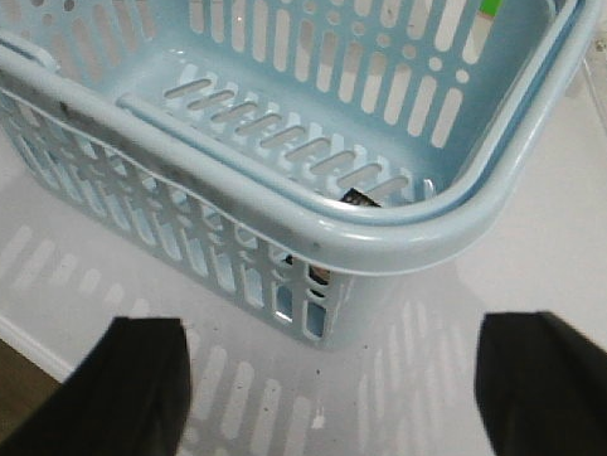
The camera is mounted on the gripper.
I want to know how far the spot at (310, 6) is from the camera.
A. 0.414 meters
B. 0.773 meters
A
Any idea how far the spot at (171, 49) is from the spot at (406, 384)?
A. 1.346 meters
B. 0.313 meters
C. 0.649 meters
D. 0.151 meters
B
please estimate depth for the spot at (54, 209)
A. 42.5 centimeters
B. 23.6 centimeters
A
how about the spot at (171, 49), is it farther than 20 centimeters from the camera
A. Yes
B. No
A
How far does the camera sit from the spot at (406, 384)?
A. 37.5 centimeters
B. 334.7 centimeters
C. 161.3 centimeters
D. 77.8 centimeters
A
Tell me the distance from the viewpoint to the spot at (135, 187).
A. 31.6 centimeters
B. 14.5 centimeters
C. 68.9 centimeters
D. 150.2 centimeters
A
